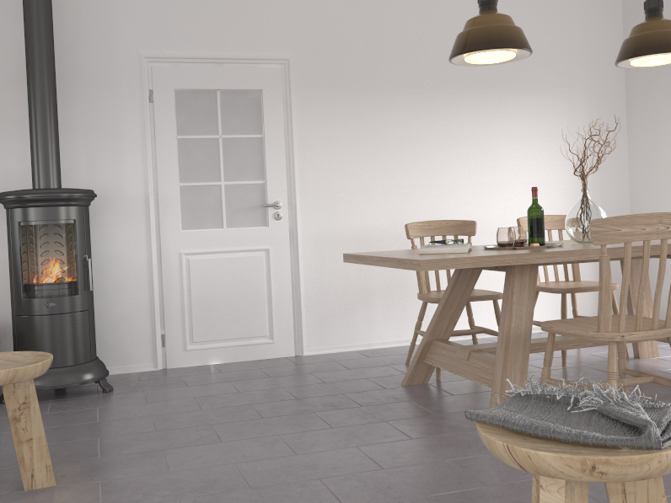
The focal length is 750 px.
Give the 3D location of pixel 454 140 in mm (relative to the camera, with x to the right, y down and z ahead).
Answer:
(880, -824, 5546)

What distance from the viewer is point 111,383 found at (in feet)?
14.9

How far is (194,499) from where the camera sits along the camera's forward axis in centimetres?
255

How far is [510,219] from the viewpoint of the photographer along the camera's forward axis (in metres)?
5.70

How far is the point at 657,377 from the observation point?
3.10 meters

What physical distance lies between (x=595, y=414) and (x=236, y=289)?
143 inches

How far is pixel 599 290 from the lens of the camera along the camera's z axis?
286 centimetres

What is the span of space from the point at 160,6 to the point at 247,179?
4.18ft

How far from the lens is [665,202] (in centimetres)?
567

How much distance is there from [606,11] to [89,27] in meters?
3.93

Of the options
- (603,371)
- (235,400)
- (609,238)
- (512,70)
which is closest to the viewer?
(609,238)

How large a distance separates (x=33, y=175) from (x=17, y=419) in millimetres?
1988

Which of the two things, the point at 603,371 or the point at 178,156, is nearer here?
the point at 603,371

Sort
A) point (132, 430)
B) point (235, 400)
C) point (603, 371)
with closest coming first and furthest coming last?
point (132, 430) → point (235, 400) → point (603, 371)

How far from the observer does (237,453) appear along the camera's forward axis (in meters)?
3.04

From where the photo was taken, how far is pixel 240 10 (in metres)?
5.02

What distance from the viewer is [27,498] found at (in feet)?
8.59

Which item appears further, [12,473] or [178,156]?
[178,156]

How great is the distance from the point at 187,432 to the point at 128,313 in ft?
5.46

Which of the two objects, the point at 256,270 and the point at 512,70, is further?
the point at 512,70

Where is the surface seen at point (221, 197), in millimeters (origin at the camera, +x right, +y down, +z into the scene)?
(-775, -366, 5037)

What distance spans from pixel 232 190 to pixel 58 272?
4.46 ft

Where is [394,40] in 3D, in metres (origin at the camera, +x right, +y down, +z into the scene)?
(0.43, -1.52, 5.38)
